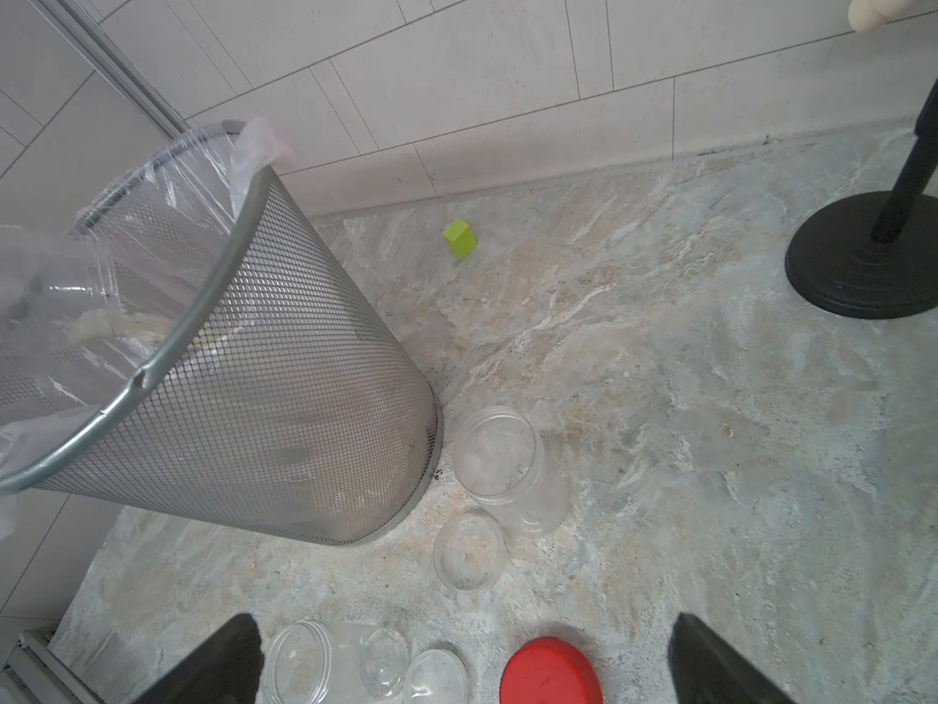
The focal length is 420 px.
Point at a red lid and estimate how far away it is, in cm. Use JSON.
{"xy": [552, 699], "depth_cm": 29.1}
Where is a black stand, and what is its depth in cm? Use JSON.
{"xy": [882, 257], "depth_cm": 33.0}
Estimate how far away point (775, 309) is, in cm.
36.5
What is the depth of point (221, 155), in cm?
31.0
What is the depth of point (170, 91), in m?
0.640
